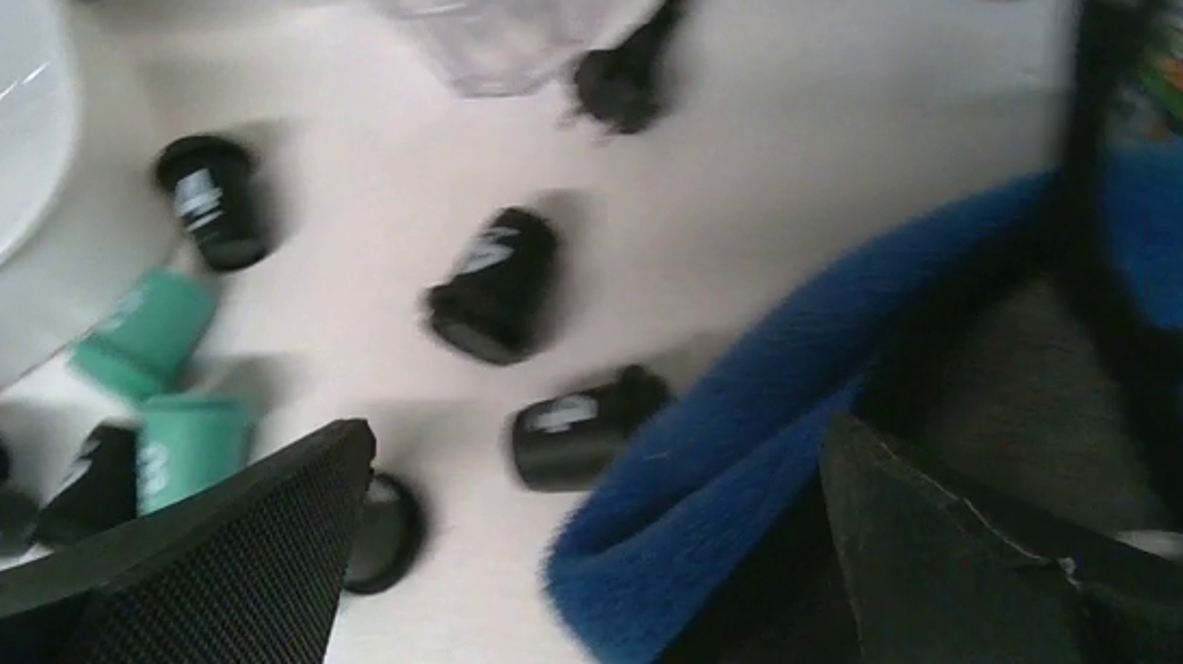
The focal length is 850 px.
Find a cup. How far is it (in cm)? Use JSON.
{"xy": [137, 355], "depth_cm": 27.6}
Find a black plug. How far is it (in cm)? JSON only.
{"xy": [617, 81], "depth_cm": 26.3}
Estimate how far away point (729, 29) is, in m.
0.285
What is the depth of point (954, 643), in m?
0.096
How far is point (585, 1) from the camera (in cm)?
30.3
